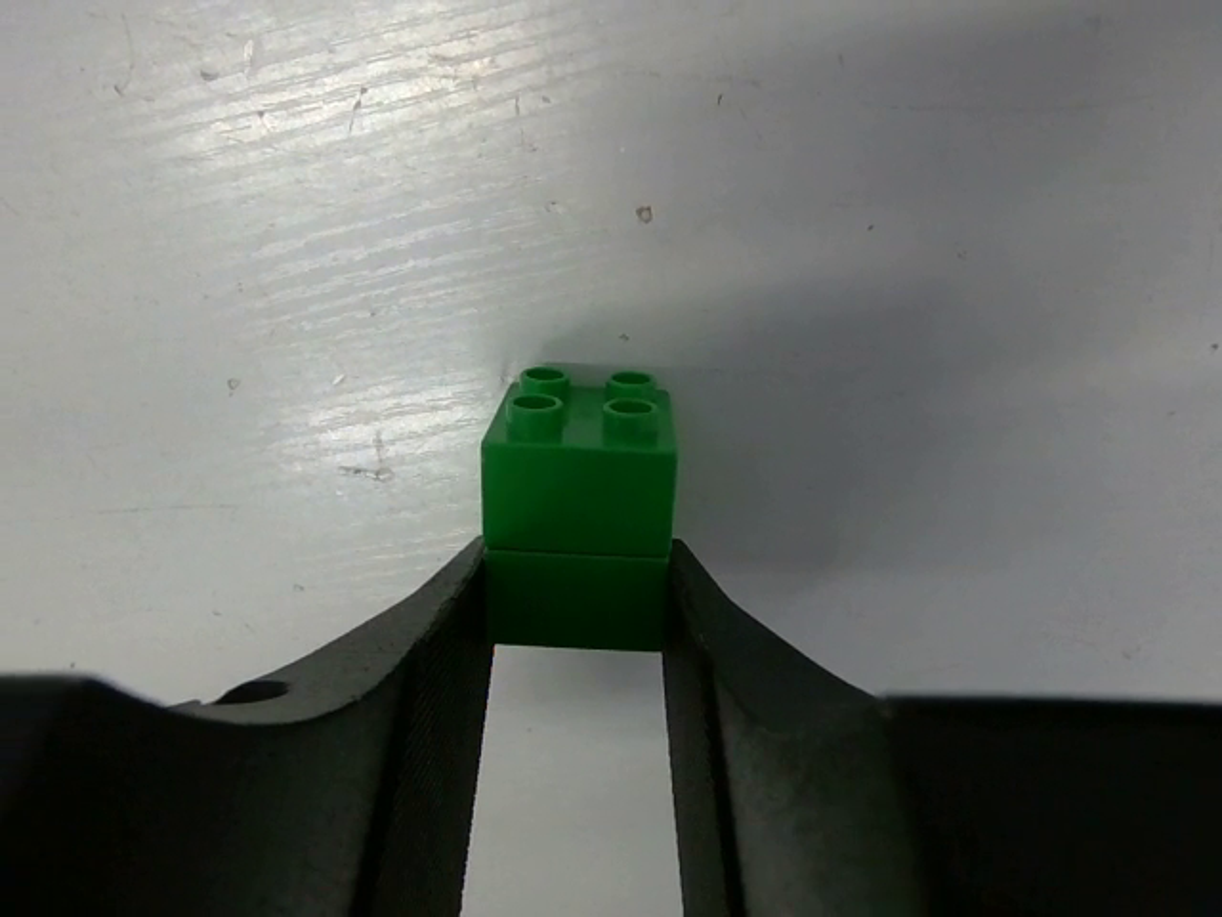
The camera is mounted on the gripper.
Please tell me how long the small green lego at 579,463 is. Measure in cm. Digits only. 4.8
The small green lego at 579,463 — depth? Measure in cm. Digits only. 11.9
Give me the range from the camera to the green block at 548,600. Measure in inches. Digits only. 5.1
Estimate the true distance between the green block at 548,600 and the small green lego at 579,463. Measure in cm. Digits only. 2.6
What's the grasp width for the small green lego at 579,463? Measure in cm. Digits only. 3.1
